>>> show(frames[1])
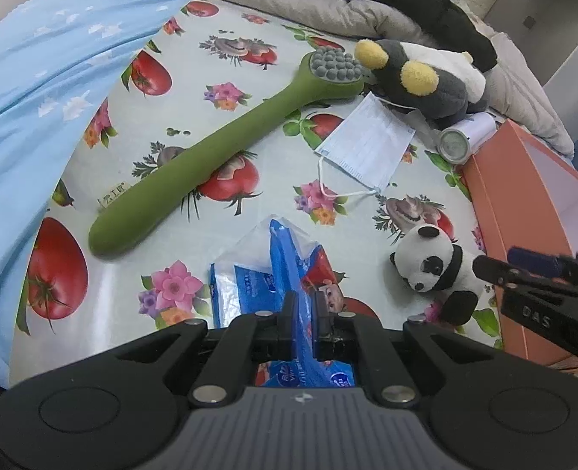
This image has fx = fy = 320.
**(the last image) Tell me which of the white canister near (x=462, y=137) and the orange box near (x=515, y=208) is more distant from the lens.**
Checking the white canister near (x=462, y=137) against the orange box near (x=515, y=208), the farther from the camera turns out to be the white canister.

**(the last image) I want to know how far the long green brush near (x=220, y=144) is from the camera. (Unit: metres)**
The distance between the lens and the long green brush near (x=220, y=144) is 0.294 m.

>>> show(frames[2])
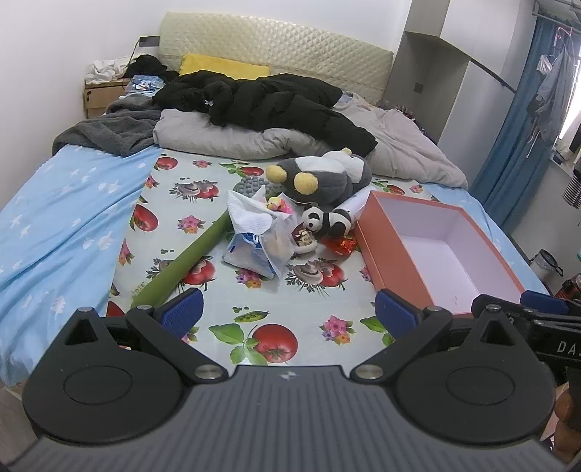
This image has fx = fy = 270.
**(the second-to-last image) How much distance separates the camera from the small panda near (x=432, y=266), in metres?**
The small panda near (x=432, y=266) is at a depth of 0.262 m.

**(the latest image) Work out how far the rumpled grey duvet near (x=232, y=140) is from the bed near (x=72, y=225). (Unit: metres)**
Between the rumpled grey duvet near (x=232, y=140) and the bed near (x=72, y=225), the distance is 0.540 m.

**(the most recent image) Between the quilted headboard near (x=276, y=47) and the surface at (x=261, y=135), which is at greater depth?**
Out of the quilted headboard near (x=276, y=47) and the surface at (x=261, y=135), the one further from the camera is the quilted headboard near (x=276, y=47).

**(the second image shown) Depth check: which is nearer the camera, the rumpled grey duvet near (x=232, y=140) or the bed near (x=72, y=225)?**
Comparing how far the rumpled grey duvet near (x=232, y=140) and the bed near (x=72, y=225) are from the camera, the nearer is the bed.

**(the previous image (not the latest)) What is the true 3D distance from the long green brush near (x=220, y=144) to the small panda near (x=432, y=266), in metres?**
As the crow flies, the long green brush near (x=220, y=144) to the small panda near (x=432, y=266) is 0.226 m.

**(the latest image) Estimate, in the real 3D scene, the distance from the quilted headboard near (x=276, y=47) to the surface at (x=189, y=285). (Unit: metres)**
The quilted headboard near (x=276, y=47) and the surface at (x=189, y=285) are 1.924 m apart.

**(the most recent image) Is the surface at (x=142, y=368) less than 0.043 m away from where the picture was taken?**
No

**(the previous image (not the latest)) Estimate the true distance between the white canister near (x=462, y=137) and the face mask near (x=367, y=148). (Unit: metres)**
As the crow flies, the white canister near (x=462, y=137) to the face mask near (x=367, y=148) is 0.169 m.

